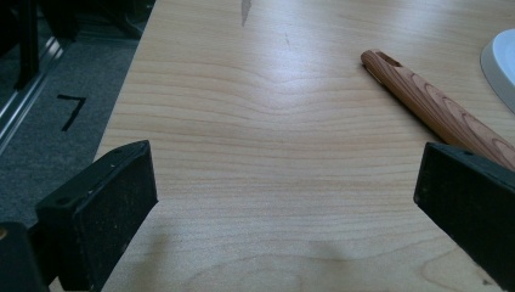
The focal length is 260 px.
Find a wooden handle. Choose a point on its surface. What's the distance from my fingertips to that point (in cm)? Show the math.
Where the fingertips would meet: pixel (281, 150), depth ~ 11.2 cm
Wooden handle: pixel (454, 124), depth ~ 15.0 cm
Forward = object depth - fingertip depth = 15.0 - 11.2 = 3.8 cm
Right of the fingertips ~ 10.3 cm
Down from the fingertips ~ -1.4 cm
Straight-line distance = sqrt(forward**2 + right**2 + down**2) = sqrt(3.8**2 + 10.3**2 + (-1.4)**2) = 11.1 cm
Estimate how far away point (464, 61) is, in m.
0.229
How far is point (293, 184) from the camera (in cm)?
12.8
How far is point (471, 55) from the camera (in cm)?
23.8
